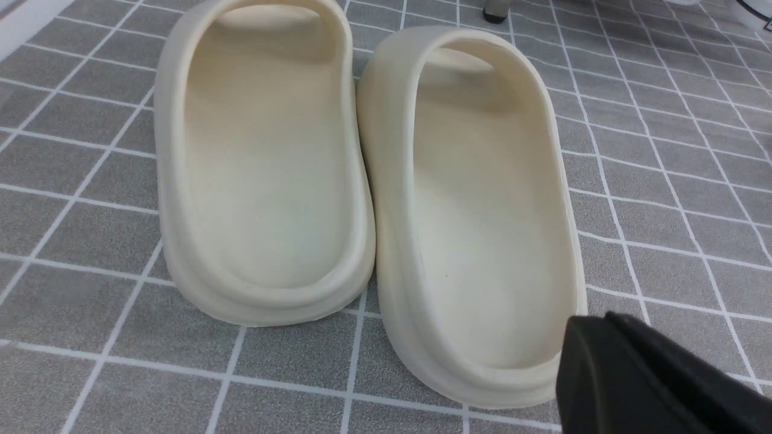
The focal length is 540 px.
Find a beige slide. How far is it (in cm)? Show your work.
Pixel: (266, 207)
Opposite edges: (157, 169), (360, 153)
Span in the image = √((360 - 157)² + (169 - 153)²) = 204 px
Actual span ≈ 9.5 cm
Depth = focal length · actual span / span in the image = 540 · 9.5 / 204 = 25.1 cm
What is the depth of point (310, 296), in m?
0.221
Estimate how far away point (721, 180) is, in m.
0.381
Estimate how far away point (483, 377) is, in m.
0.210
